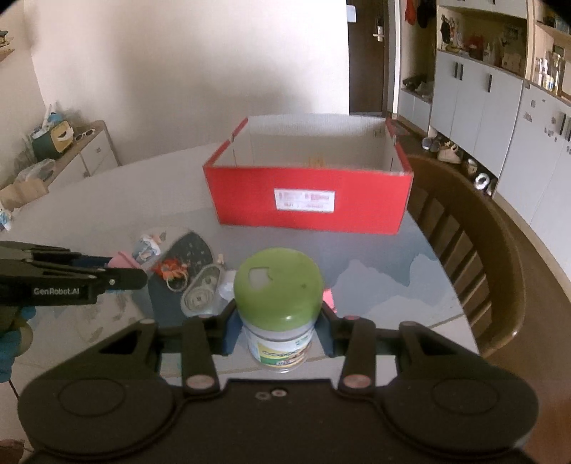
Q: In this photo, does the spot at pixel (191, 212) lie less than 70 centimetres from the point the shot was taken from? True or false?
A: True.
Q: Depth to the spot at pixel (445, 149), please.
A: 186.7 centimetres.
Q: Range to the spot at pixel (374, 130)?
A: 44.8 centimetres.
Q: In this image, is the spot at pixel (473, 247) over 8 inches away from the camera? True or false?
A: True.
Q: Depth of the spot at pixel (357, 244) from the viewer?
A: 36.2 centimetres.
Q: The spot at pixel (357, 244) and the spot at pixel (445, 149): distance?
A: 216.0 centimetres.
